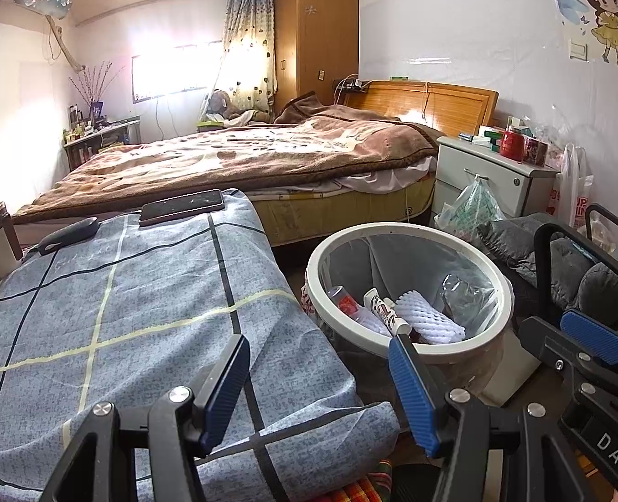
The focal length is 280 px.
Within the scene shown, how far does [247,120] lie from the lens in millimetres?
2374

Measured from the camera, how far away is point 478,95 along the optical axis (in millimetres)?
994

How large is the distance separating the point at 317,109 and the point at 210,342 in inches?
83.04

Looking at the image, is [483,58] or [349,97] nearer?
[483,58]

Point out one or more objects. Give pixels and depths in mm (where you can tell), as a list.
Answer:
- round white-rimmed trash bin [459,364]: 219 mm
- red-capped bottle [344,301]
- bed [239,157]: 1044 mm
- phone [181,205]: 465 mm
- blue checked cloth table [93,316]: 238 mm

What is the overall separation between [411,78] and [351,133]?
759mm

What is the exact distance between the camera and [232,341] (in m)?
0.108

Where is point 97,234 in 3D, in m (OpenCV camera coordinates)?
(-0.377, -0.036, 0.399)

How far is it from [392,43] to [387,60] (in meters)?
0.146

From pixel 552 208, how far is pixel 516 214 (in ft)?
0.884

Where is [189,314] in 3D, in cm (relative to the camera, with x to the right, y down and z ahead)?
(-11.5, 5.9, 24.8)

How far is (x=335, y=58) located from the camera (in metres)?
1.920

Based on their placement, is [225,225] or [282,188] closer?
[225,225]

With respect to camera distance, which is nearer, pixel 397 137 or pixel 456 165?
pixel 456 165

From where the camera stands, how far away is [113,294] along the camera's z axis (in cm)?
27.0

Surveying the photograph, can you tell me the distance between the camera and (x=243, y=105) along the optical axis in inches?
98.63

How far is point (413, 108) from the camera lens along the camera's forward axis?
1.435 meters

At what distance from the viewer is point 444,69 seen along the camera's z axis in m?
1.237
